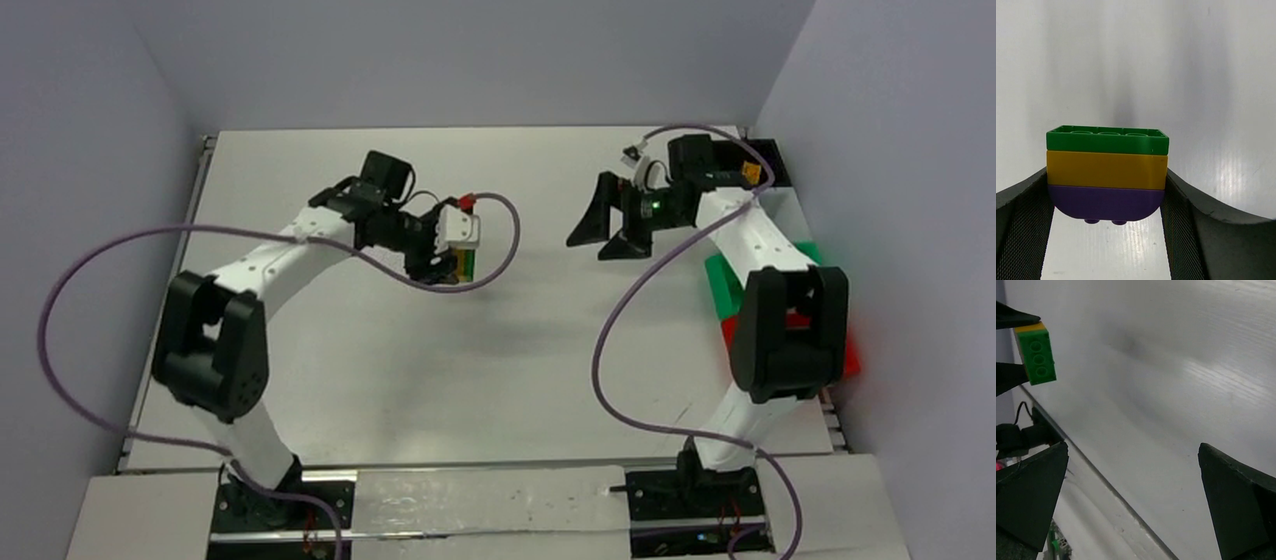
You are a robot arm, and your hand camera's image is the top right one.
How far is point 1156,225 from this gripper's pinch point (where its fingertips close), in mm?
138

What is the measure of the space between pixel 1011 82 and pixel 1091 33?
11.6 centimetres

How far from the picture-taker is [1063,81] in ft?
0.87

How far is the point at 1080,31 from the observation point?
262 millimetres

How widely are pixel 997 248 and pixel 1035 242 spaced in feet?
0.12

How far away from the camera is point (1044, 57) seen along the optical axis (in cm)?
26.7

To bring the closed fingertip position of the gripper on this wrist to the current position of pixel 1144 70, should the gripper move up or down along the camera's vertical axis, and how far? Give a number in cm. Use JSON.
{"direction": "up", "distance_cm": 9.6}

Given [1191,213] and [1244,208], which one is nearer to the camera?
[1191,213]

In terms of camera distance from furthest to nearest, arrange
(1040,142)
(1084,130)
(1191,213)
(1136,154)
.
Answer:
(1040,142) > (1084,130) > (1136,154) > (1191,213)

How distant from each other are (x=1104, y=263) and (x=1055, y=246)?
6.4cm

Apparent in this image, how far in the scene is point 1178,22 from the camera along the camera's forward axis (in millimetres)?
252

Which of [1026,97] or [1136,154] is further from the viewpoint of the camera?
[1026,97]

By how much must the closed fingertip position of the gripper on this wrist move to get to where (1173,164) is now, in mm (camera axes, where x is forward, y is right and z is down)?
(105, 59, 8)

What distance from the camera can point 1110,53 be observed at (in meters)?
0.26

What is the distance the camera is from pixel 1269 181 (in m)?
0.24

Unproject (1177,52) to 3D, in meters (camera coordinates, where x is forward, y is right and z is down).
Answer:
(0.252, 0.044, -0.095)

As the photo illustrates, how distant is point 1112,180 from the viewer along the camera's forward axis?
0.392 feet

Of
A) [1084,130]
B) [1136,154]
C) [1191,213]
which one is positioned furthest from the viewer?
[1084,130]

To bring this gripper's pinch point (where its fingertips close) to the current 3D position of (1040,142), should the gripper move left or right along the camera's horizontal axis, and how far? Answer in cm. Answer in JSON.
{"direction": "left", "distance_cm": 9.7}

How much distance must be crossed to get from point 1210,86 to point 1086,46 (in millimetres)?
146

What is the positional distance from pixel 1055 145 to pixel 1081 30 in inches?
7.82

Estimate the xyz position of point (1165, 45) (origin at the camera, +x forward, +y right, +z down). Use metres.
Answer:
(0.253, 0.033, -0.103)

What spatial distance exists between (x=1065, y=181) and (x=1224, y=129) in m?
0.19

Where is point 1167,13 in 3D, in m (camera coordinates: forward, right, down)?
(0.253, 0.035, -0.138)

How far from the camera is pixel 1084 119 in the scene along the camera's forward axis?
0.26 metres

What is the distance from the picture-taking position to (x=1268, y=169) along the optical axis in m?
0.24
